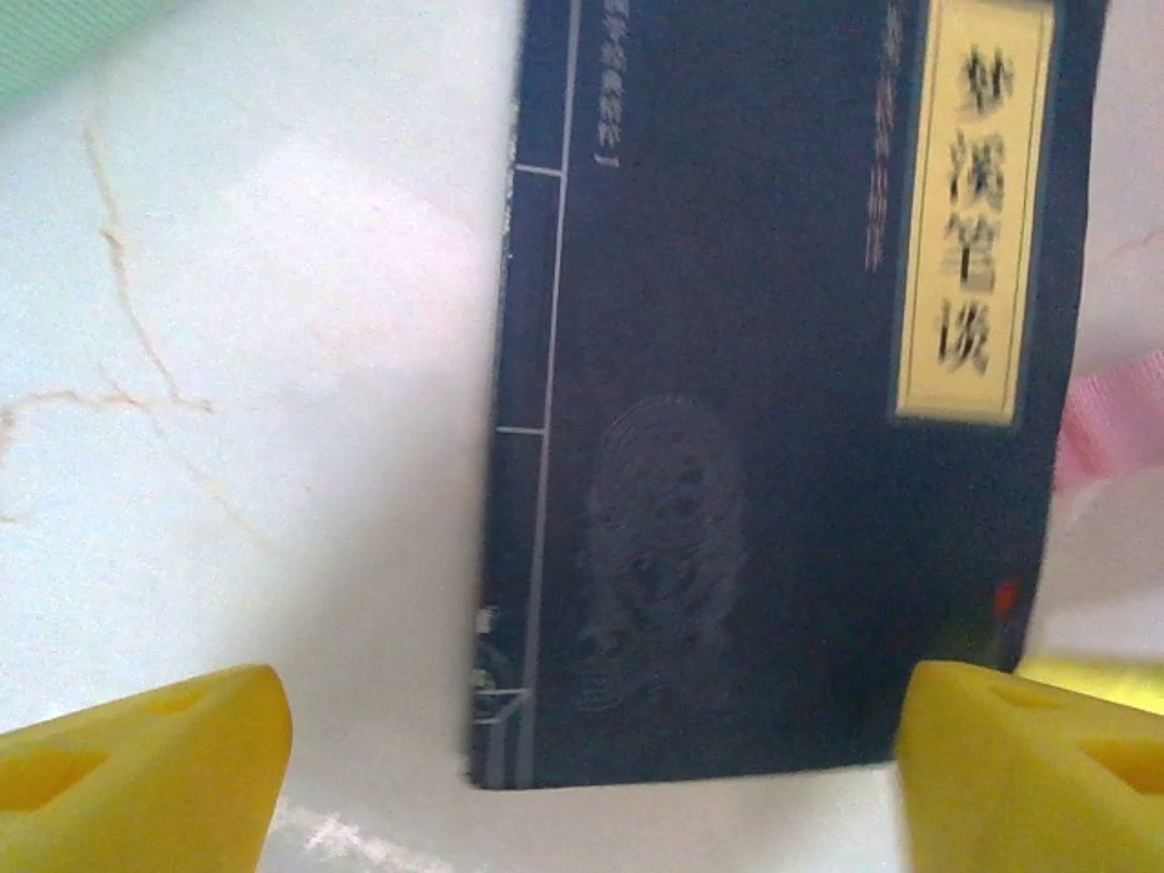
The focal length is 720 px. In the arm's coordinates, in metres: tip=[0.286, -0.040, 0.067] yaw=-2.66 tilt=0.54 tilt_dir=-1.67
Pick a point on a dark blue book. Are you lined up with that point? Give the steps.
Dark blue book: at (766, 419)
Where the gripper would land: (519, 618)
Gap right in the picture ≈ 0.053 m
Gap up in the picture ≈ 0.038 m
Picture right, in the arm's axes = (cos(yaw), sin(yaw)) = (cos(-2.66), sin(-2.66)) = (-0.886, -0.463)
Picture up, in the arm's axes = (-sin(yaw), cos(yaw)) = (0.463, -0.886)
Move = gap right * picture right + gap up * picture up = 0.053 * (-0.886, -0.463) + 0.038 * (0.463, -0.886) = (-0.029, -0.058) m
New position = tip + move = (0.286, -0.040) + (-0.029, -0.058) = (0.257, -0.098) m
Length of the move = sqrt((-0.029)^2 + (-0.058)^2) = 0.065 m
Lined up (within 0.02 m)? 0.065 >= 0.02, so no
